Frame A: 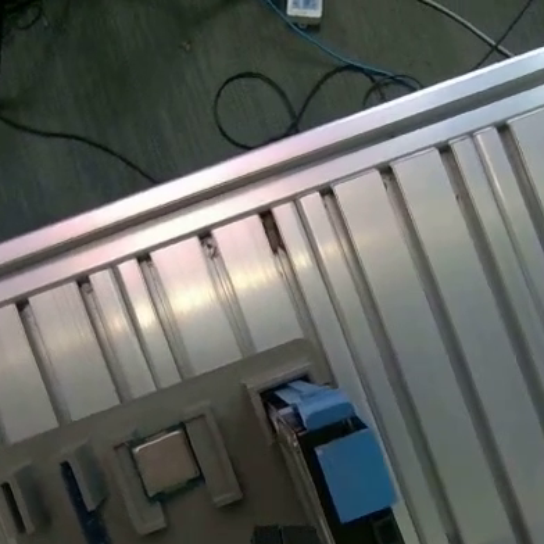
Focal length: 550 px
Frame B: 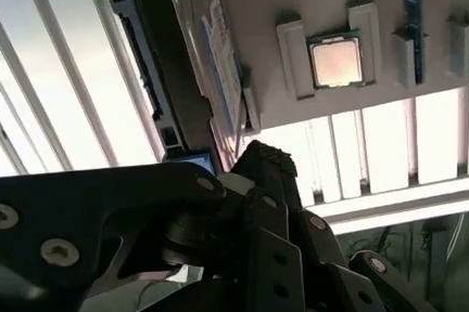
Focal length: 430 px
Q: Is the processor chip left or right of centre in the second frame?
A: right
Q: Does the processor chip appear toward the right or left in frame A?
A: left
